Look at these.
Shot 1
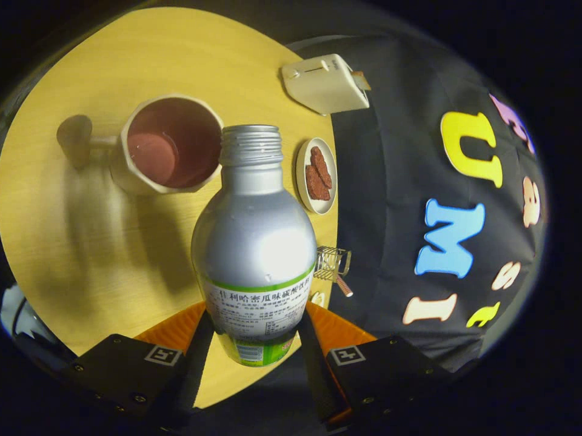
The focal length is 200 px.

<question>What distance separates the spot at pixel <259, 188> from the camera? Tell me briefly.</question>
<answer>Maybe 3.2 inches.</answer>
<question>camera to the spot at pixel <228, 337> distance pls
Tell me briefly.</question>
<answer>Maybe 3.9 inches.</answer>
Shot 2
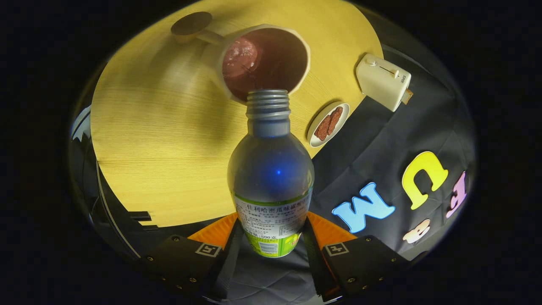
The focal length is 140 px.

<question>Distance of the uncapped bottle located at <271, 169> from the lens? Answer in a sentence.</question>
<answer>The uncapped bottle located at <271, 169> sits about 3.0 inches away.</answer>
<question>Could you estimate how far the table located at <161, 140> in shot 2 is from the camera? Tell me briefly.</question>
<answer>Somewhere near 7.5 inches.</answer>
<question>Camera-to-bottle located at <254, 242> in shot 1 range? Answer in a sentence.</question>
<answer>I'd say 2.9 inches.</answer>
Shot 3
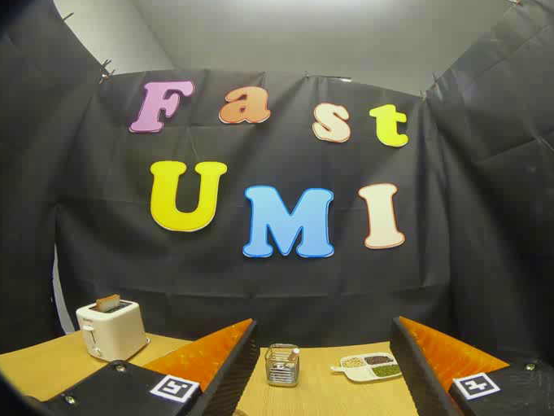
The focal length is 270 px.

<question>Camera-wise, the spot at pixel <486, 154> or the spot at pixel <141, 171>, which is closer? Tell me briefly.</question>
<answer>Going with the spot at pixel <486, 154>.</answer>
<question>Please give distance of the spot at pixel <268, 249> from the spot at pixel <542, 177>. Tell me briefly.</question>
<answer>~36.0 inches</answer>
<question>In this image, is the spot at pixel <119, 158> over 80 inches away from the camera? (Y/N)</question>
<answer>N.</answer>
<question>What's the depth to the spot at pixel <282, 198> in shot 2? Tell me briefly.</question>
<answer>Depth: 3.2 inches.</answer>
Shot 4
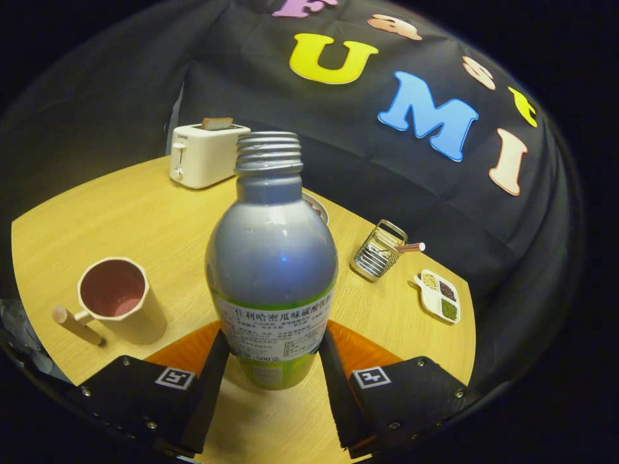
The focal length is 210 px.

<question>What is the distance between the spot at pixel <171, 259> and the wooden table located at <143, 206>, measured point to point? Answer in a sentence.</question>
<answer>It's about 9.1 inches.</answer>
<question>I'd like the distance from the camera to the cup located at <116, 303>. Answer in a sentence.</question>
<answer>I'd estimate 6.9 inches.</answer>
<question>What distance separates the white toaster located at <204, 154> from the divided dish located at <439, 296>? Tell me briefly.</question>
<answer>Around 26.8 inches.</answer>
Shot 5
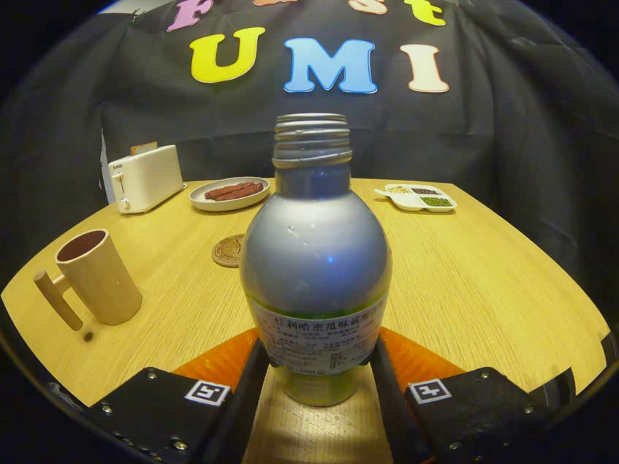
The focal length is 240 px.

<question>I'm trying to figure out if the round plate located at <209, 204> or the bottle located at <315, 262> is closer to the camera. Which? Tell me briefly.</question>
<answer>The bottle, by the look of it.</answer>
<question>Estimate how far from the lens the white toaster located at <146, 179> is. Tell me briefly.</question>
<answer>19.9 inches from the camera.</answer>
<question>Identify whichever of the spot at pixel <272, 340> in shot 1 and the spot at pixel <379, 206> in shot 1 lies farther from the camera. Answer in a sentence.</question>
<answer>The more distant is the spot at pixel <379, 206> in shot 1.</answer>
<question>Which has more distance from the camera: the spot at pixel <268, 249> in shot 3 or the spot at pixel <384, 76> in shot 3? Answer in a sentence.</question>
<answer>The spot at pixel <384, 76> in shot 3 sits farther back.</answer>
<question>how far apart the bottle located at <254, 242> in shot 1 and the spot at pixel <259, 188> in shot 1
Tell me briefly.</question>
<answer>Best guess: 1.0 inches.</answer>
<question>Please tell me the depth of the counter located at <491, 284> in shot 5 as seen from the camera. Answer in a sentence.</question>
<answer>The camera is 8.8 inches from the counter located at <491, 284> in shot 5.</answer>
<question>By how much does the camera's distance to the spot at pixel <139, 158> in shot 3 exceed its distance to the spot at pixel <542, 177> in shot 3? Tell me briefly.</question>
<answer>Just about 25.5 inches.</answer>
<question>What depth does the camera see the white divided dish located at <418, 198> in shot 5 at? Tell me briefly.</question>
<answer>Roughly 18.4 inches.</answer>
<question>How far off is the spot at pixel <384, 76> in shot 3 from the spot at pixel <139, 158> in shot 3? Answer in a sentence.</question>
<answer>I get 81.6 inches.</answer>
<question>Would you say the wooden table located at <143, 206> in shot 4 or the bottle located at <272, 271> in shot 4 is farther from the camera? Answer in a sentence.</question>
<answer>The wooden table, it's more distant.</answer>
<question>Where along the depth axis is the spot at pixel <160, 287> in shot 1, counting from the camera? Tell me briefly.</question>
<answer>Roughly 8.4 inches from the viewpoint.</answer>
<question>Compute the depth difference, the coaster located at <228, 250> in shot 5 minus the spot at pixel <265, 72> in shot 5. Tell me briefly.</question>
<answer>Close to -13.1 inches.</answer>
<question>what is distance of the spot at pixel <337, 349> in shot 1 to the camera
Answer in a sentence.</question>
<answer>That's 2.9 inches.</answer>
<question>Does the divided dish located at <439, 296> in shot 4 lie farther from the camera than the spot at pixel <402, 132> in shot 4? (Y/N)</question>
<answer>N.</answer>
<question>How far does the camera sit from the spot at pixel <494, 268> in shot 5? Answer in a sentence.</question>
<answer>The spot at pixel <494, 268> in shot 5 sits about 9.9 inches away.</answer>
